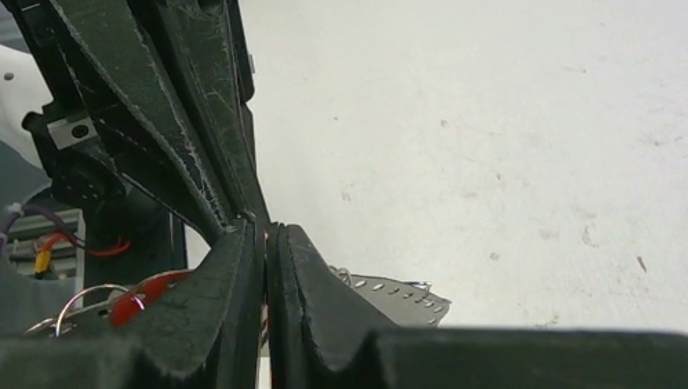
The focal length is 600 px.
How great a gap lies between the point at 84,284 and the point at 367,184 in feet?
0.807

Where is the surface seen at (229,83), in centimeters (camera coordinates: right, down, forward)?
(-3.3, -3.2, 16.7)

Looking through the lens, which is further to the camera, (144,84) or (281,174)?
(281,174)

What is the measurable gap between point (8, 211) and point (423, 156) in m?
0.364

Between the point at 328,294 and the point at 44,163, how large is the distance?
13.91 inches

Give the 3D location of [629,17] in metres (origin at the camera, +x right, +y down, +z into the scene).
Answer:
(0.291, -0.183, 0.637)

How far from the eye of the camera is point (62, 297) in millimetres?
453

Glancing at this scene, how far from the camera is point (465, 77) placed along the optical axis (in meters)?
0.589

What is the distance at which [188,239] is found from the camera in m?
0.494

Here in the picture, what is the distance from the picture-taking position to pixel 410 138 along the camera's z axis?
54.8 cm

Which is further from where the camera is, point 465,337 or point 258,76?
point 258,76

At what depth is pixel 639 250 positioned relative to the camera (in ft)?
1.616

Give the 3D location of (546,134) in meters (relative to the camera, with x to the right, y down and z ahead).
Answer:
(0.179, -0.054, 0.553)

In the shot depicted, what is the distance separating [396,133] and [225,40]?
0.393 m

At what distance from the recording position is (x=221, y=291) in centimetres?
9.7

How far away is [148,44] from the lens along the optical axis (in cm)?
16.0

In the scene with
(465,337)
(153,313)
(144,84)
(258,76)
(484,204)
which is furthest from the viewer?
(258,76)

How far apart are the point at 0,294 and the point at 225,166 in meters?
0.383

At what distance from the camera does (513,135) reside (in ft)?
1.810

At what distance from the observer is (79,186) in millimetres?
388

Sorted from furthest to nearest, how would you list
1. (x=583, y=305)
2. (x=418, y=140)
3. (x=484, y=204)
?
(x=418, y=140) → (x=484, y=204) → (x=583, y=305)

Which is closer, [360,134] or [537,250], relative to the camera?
[537,250]

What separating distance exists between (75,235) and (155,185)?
1.058ft
